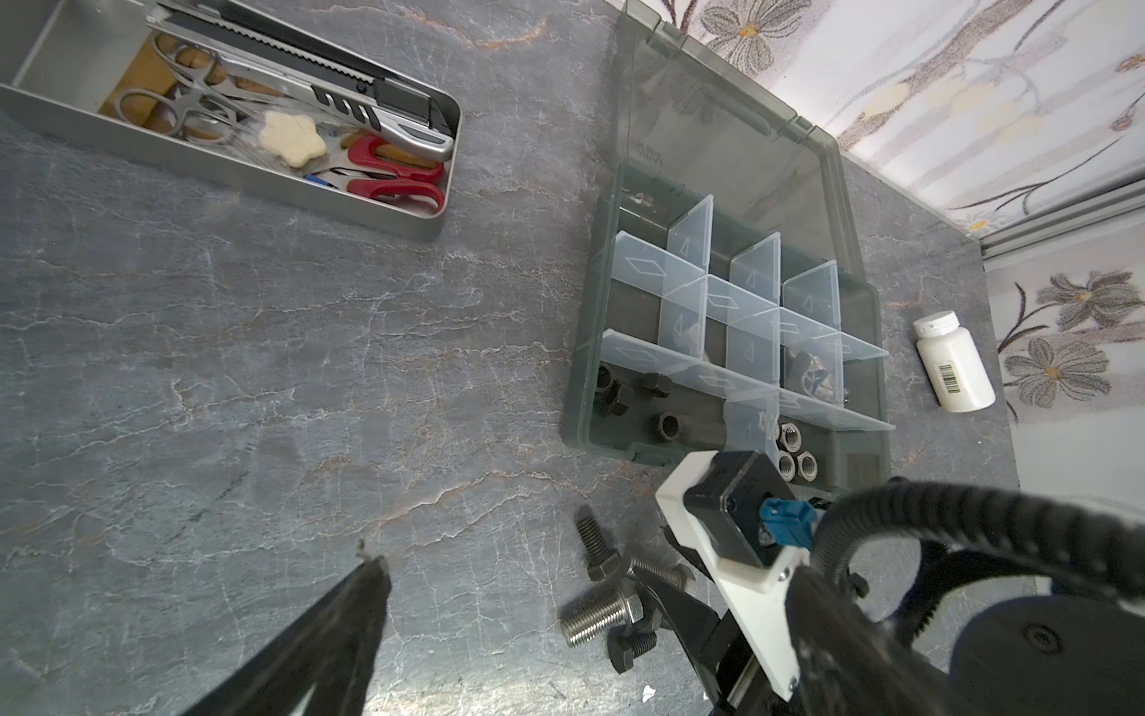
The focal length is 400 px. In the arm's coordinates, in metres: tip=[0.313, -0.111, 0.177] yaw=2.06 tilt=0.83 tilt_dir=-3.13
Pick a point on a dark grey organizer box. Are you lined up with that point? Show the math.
Dark grey organizer box: pixel (705, 135)
Where the gripper would land if it went straight down: (457, 509)
Gap right in the picture ≈ 0.211 m
Gap up in the picture ≈ 0.316 m
Picture right, in the arm's axes = (cos(yaw), sin(yaw)) = (cos(2.06), sin(2.06)) = (-0.470, 0.883)
Picture up, in the arm's axes = (-sin(yaw), cos(yaw)) = (-0.883, -0.470)
Move = gap right × picture right + gap up × picture up = 0.211 × (-0.470, 0.883) + 0.316 × (-0.883, -0.470) = (-0.378, 0.038) m
Target = tip + move = (0.313, -0.111) + (-0.378, 0.038) = (-0.065, -0.073) m
Distance to move = √((-0.378)² + 0.038²) = 0.380 m
Lined up (within 0.02 m)? 0.380 ≥ 0.02, so no
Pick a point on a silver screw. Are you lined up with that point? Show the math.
Silver screw: pixel (614, 610)
Where the gripper would land if it went straight down: (457, 509)
Gap right in the picture ≈ 0.095 m
Gap up in the picture ≈ -0.057 m
Picture right, in the arm's axes = (cos(yaw), sin(yaw)) = (cos(2.06), sin(2.06)) = (-0.470, 0.883)
Picture up, in the arm's axes = (-sin(yaw), cos(yaw)) = (-0.883, -0.470)
Move = gap right × picture right + gap up × picture up = 0.095 × (-0.470, 0.883) + (-0.057) × (-0.883, -0.470) = (0.006, 0.111) m
Target = tip + move = (0.313, -0.111) + (0.006, 0.111) = (0.319, 0.000) m
Distance to move = √(0.006² + 0.111²) = 0.111 m
Lined up (within 0.02 m)? 0.111 ≥ 0.02, so no
